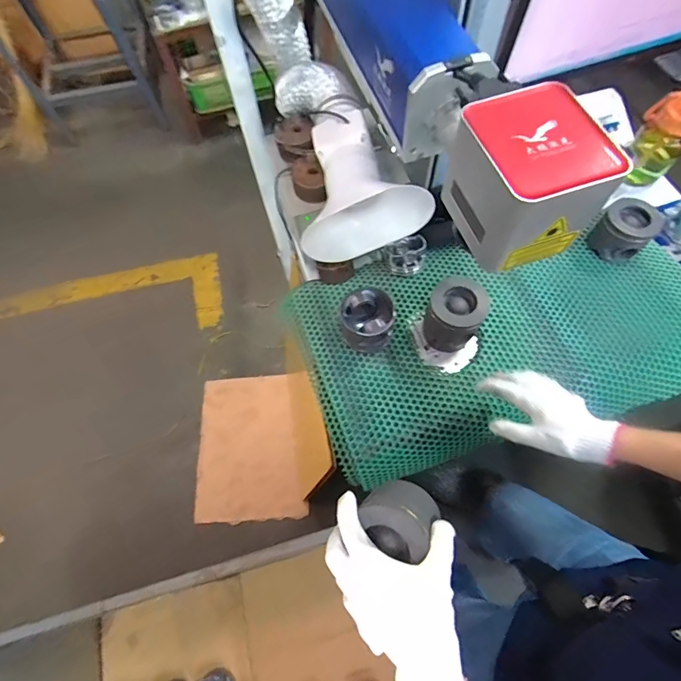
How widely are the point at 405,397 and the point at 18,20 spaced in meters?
2.588

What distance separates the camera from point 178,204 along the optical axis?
6.911 ft

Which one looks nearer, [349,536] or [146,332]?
[349,536]

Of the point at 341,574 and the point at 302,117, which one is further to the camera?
the point at 302,117

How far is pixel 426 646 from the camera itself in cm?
34.3

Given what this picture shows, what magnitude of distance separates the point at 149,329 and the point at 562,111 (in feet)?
6.267

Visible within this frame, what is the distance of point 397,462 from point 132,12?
2.250 m

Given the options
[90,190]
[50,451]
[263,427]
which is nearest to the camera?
[263,427]

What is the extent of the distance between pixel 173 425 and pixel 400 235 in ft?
5.092

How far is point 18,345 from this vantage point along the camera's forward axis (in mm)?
1714

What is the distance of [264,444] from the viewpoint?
1416 mm

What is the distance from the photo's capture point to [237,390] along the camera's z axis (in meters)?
1.493

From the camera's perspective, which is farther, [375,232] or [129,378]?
[129,378]

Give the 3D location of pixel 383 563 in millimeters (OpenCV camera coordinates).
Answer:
(40, 208, 371)

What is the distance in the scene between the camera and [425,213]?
0.548 m

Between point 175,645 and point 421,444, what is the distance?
0.931 meters

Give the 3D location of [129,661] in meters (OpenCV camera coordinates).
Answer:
(-0.534, 0.812, 1.006)

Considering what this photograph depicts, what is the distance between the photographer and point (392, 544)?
402 mm

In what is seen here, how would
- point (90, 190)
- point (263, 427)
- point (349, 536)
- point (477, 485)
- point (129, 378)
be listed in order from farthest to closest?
point (90, 190) → point (129, 378) → point (263, 427) → point (477, 485) → point (349, 536)

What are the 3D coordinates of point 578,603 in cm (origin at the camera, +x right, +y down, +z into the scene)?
(23.7, 26.1, 39.6)

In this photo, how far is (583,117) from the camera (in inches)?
13.21

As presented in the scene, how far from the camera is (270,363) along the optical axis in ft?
5.072

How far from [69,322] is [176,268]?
1.777 feet
